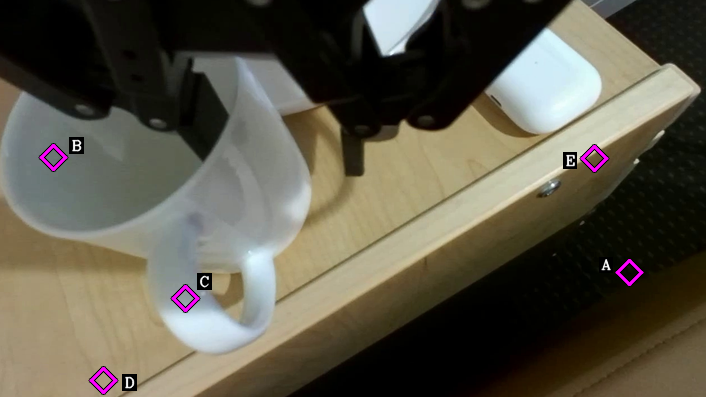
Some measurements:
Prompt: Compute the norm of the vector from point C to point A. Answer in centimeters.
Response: 97.8 centimeters

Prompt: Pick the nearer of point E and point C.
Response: point C

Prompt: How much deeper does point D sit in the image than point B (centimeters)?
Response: 5.1 centimeters

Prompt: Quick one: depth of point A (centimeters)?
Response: 86.3 centimeters

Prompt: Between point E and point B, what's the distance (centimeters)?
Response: 23.9 centimeters

